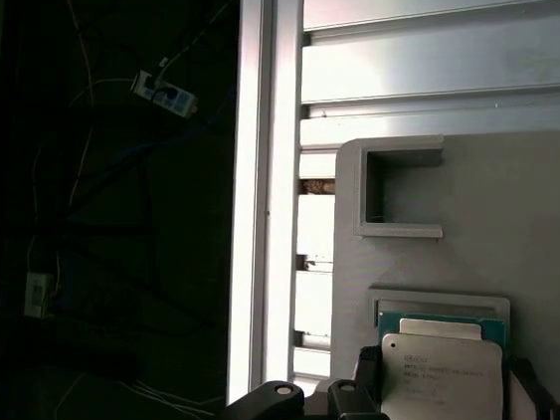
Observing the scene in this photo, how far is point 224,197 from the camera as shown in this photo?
104.0 cm

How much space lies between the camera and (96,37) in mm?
1224

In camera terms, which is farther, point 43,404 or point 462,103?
point 43,404

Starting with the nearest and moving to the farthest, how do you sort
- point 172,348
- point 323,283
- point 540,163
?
point 540,163 < point 323,283 < point 172,348

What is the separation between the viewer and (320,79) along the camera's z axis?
192 mm

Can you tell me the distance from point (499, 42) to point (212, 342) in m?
1.00

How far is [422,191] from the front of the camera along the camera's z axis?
166mm

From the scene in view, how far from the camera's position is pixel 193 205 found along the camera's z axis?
107.1 cm

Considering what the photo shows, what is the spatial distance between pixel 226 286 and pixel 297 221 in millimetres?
864

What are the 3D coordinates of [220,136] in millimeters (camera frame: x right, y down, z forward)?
(-159, -195, 1056)

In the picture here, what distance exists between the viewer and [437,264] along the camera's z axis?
165mm

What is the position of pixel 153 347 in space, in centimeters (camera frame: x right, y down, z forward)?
(-35.3, 38.5, 108.7)

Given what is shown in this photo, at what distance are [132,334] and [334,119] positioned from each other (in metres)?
1.10

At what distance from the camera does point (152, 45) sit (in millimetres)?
1149

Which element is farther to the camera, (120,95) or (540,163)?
(120,95)

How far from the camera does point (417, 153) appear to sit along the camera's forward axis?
0.15 metres

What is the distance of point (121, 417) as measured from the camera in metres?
1.11

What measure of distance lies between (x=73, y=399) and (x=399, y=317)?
4.377ft

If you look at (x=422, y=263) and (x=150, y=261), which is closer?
(x=422, y=263)

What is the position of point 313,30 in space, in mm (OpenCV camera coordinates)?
(16, -87, 192)

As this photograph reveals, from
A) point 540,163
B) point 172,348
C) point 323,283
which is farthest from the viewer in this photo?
point 172,348

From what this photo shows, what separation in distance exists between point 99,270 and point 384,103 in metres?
1.17

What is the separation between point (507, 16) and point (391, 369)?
0.495 feet
